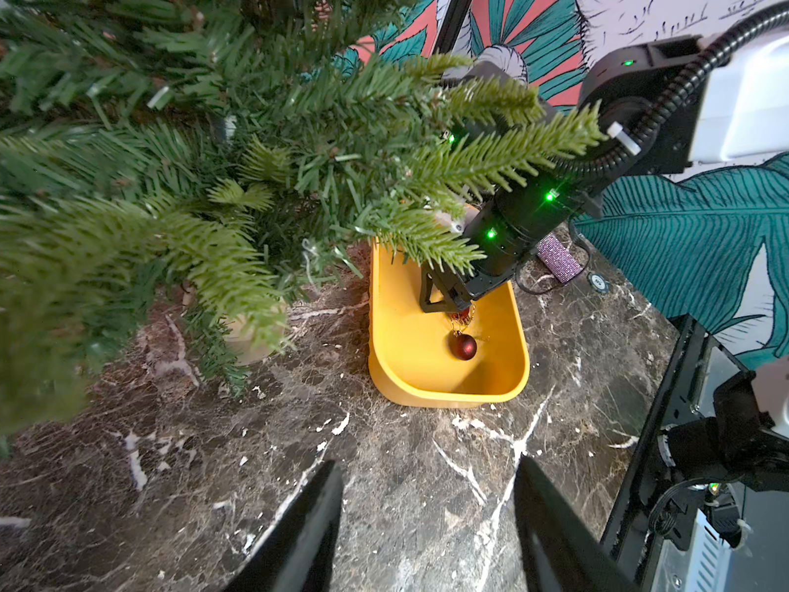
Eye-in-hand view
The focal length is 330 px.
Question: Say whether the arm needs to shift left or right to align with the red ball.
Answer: Right.

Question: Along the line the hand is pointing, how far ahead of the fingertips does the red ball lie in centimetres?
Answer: Around 24.4 cm.

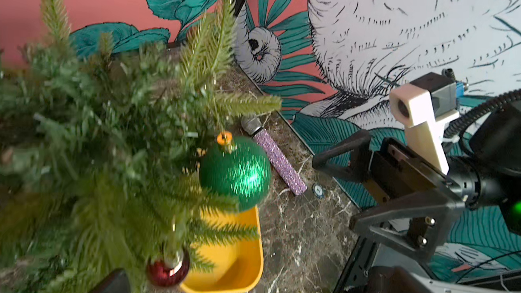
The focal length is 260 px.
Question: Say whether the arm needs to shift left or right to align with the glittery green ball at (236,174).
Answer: Left.

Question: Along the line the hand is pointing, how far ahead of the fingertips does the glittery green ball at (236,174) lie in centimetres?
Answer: Around 9.4 cm.

